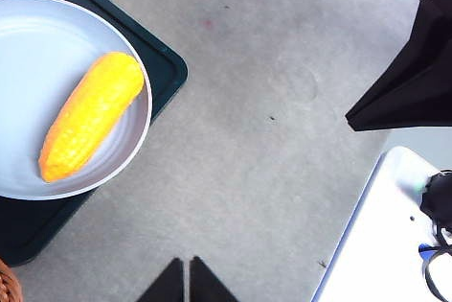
- In the robot's view, is the corn wider than 20 mm?
- Yes
- Camera stays still; the corn moves. Right or left to be horizontally centred?
- Right
